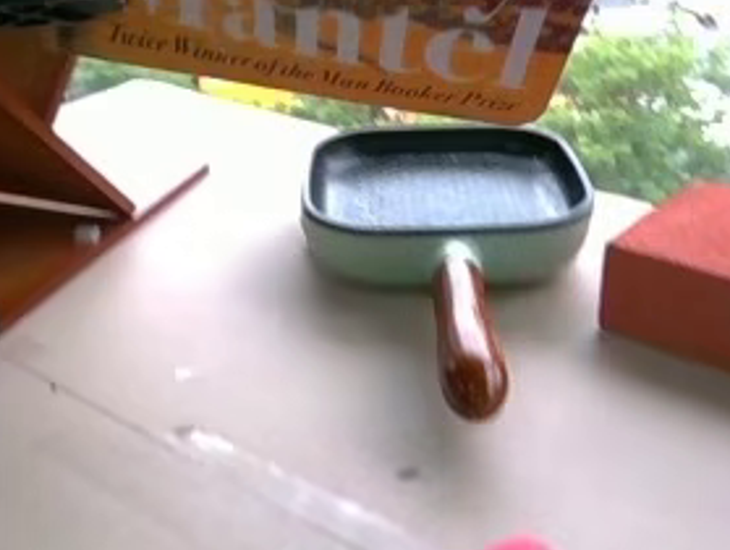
Determine the distance from the wooden handle at (469,344) to point (304,263). Answer in a sentence. I'd say 16.1 cm.
Looking at this photo, what's the depth of the wooden handle at (469,344)? Tell me briefly. Looks like 41.8 cm.
between point (247,488) and point (43,195) which is further from camera
Answer in a sentence. Point (43,195) sits farther back.
Between point (273,472) and point (286,354), which is further from where the shot was taken? Tell me briefly. point (286,354)
20 cm — is point (315,436) closer than that to the camera? No
What distance separates point (304,263) from the camera? Answer in a sentence. It's about 55.7 cm away.
i need the depth for point (139,485)
Answer in a sentence. I'd estimate 38.4 cm.
How far is point (273,472) from point (43,195)? Tell me briefly. Around 29.0 cm, point to point.
